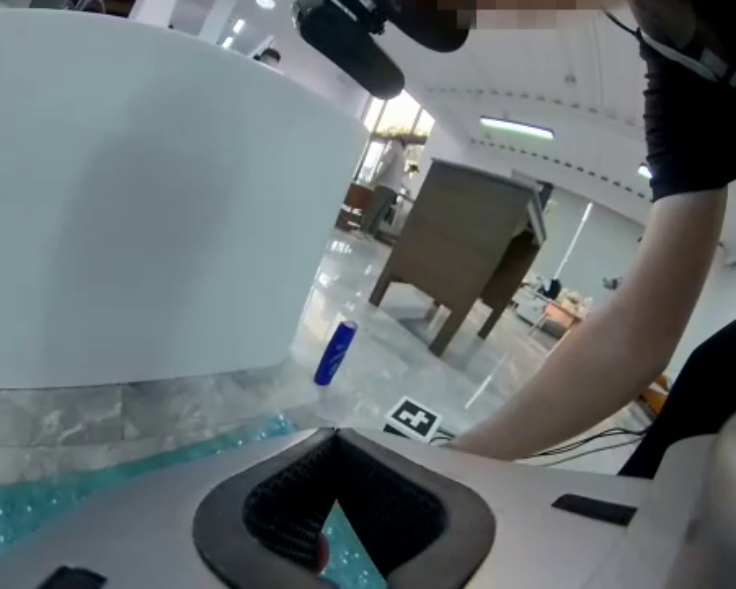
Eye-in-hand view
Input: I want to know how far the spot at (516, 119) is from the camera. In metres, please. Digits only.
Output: 3.129
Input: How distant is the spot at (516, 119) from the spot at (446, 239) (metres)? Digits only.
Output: 3.767
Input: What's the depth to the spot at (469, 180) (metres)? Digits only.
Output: 0.954
